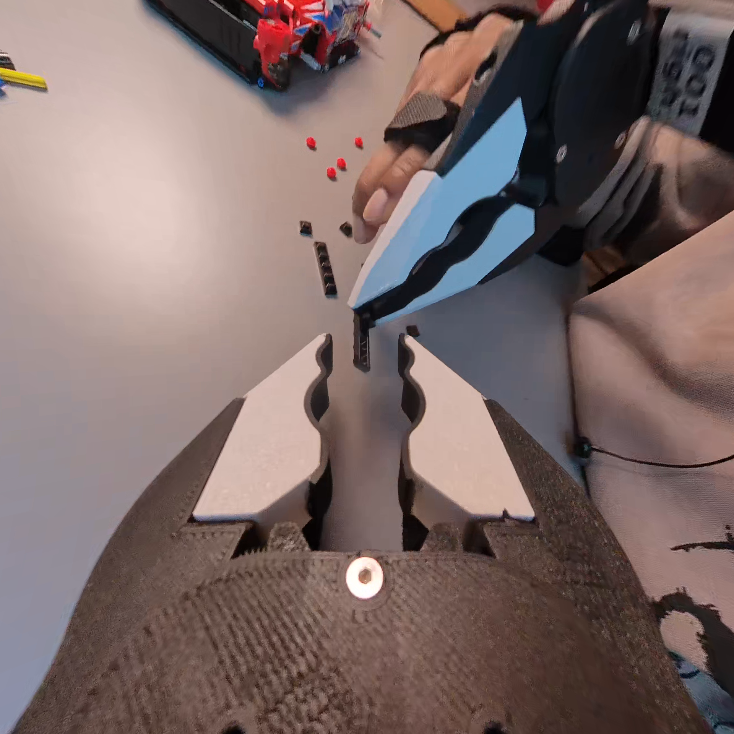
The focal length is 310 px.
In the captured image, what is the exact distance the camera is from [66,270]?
0.138m

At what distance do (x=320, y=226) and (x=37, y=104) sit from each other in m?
0.156

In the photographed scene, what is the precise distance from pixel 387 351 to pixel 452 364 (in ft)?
0.171

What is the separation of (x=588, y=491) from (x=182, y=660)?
0.870 feet

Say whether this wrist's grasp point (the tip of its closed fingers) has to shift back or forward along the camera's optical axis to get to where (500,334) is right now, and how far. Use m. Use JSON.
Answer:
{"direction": "forward", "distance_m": 0.105}

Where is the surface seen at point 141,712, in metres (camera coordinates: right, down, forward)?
(-0.028, 0.042, 0.038)

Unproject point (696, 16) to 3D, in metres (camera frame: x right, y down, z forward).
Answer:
(0.116, -0.123, 0.108)

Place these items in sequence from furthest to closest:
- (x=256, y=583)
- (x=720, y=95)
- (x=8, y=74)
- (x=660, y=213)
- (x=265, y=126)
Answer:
(x=660, y=213) > (x=265, y=126) > (x=8, y=74) > (x=720, y=95) > (x=256, y=583)

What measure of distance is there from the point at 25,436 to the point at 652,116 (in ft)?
0.951

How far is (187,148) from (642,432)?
348 millimetres

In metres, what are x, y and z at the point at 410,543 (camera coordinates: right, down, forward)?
(0.022, 0.089, 0.156)

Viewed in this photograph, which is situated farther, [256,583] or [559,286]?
[559,286]

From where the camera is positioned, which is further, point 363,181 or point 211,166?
point 211,166

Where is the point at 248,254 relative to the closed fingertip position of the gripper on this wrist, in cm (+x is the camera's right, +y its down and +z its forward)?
(-7.0, -5.2, 3.0)

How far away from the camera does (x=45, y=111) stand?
0.534 ft

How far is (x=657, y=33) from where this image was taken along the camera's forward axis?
0.401 ft

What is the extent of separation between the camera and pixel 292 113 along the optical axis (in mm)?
254

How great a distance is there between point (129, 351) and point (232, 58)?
24.8 centimetres

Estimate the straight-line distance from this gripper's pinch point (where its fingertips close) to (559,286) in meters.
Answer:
0.288

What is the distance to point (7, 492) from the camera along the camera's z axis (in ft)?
0.342

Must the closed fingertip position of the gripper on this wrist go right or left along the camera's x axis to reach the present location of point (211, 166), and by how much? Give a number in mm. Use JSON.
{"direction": "left", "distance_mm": 99}

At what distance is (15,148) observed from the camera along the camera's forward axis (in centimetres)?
14.9

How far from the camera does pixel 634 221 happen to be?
0.309m

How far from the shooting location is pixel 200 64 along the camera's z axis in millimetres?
229

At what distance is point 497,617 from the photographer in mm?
46

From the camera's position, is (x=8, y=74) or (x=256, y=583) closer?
(x=256, y=583)

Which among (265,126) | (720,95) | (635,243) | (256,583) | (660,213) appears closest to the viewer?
(256,583)
